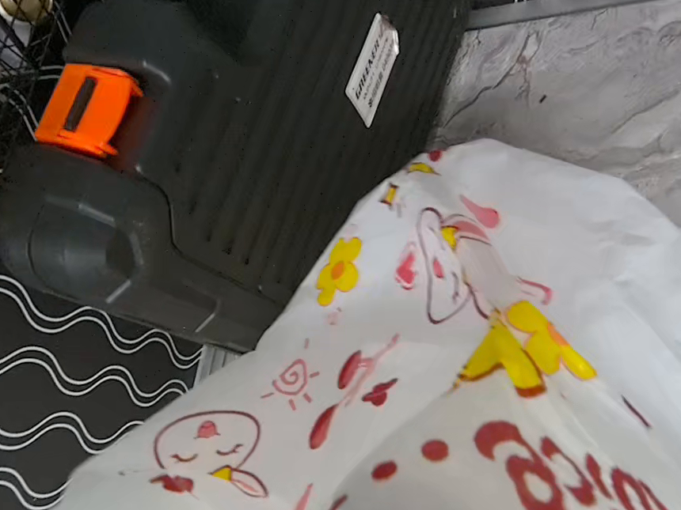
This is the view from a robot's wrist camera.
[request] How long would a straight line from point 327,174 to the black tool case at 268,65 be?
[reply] Roughly 7.7 centimeters
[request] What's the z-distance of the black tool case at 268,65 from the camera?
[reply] Roughly 26.8 centimeters
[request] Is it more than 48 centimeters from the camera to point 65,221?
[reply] Nope
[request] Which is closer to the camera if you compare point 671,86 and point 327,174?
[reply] Point 327,174
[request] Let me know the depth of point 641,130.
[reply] Roughly 40.3 centimeters
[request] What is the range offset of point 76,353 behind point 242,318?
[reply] Roughly 13.2 centimeters
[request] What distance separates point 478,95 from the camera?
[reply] Roughly 47.0 centimeters
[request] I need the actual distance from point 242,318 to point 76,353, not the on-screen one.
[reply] Roughly 20.6 centimeters
